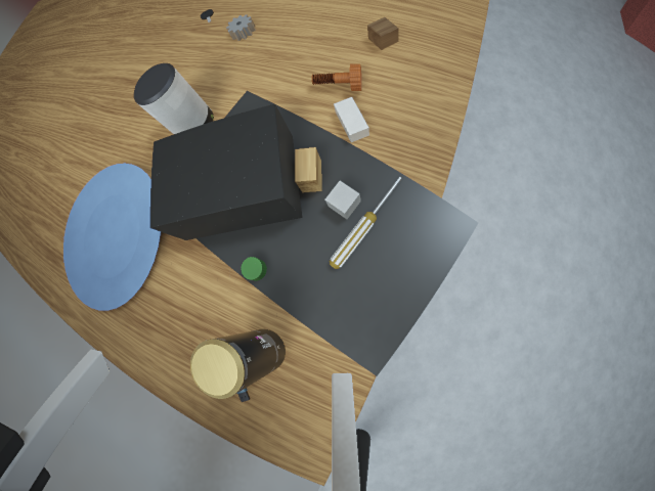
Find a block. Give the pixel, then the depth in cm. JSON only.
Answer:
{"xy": [308, 170], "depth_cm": 37.1}

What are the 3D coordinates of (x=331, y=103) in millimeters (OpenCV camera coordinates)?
(5, -195, 426)

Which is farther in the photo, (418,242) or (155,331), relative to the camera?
(155,331)

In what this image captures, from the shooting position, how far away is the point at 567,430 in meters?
0.929

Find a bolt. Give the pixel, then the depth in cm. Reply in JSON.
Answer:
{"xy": [342, 78], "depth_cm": 40.3}

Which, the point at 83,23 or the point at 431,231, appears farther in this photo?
the point at 83,23

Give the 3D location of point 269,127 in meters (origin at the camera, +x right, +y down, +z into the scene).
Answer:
(-0.063, -0.129, 0.340)

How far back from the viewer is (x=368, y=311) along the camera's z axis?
37.2 cm

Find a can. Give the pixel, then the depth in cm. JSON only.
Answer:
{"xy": [235, 361], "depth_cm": 25.1}

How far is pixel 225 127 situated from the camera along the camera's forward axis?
35.0 cm

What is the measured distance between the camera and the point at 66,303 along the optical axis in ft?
1.470

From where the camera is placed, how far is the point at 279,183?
32.7cm

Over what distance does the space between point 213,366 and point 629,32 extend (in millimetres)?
2594

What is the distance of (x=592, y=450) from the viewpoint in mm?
882

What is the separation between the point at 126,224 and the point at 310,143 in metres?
0.307

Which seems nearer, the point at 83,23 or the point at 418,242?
the point at 418,242

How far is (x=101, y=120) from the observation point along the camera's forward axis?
50.4 cm

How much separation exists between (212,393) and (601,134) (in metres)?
1.736

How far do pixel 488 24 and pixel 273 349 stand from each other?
5.865 ft

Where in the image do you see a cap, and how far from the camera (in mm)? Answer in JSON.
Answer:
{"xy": [254, 268], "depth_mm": 384}

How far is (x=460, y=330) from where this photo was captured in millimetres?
1082

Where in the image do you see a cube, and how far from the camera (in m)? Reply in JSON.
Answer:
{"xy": [343, 199], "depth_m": 0.369}

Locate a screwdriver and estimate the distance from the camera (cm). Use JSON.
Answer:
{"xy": [358, 233], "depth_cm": 37.3}
